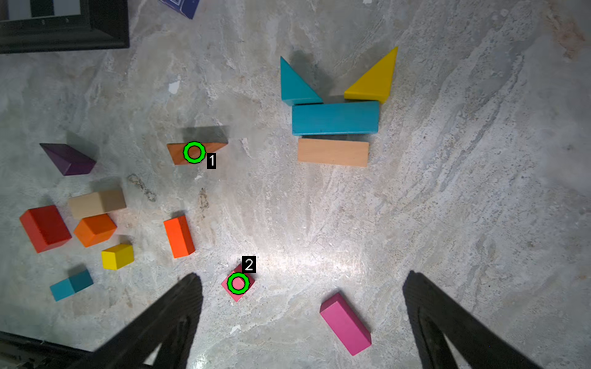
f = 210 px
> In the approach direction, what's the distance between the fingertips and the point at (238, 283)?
11.8 cm
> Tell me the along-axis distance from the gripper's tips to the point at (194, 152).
16.6 cm
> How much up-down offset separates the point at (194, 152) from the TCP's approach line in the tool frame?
0.9 cm up
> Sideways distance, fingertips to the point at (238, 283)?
8.0 cm left
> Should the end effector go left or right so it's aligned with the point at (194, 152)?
left
